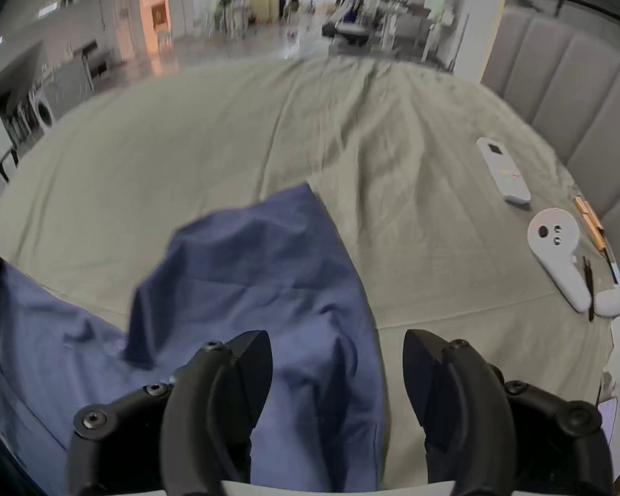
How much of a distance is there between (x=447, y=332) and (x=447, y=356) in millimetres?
102

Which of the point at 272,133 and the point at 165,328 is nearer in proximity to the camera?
the point at 165,328

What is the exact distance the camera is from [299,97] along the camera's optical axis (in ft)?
1.169

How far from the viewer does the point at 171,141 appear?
294 mm

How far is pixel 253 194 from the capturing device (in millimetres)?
229

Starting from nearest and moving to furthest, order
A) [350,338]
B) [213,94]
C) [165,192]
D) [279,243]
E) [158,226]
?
[350,338], [279,243], [158,226], [165,192], [213,94]

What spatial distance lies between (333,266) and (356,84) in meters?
0.422

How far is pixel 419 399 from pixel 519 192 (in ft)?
0.967

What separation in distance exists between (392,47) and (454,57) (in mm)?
1307

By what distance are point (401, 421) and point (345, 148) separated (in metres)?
0.286

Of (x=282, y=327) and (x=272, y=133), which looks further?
(x=272, y=133)

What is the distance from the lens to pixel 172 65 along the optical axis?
2.683 m

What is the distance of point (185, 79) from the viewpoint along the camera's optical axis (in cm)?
47.8

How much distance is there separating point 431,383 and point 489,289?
5.95 inches

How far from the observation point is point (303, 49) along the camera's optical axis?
7.926 feet

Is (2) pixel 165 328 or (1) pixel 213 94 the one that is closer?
(2) pixel 165 328

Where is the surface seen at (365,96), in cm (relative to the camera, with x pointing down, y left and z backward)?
(-28.4, -9.7, -36.2)

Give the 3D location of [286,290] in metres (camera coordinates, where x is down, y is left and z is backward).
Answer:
(0.032, 0.018, -0.175)

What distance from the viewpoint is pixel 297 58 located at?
0.532 meters

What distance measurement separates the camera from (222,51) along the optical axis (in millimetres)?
2731

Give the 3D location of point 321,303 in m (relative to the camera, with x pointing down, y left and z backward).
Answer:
(0.041, -0.008, -0.169)

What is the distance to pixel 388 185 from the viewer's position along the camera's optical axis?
0.233 metres

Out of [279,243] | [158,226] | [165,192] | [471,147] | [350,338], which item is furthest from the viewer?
[471,147]
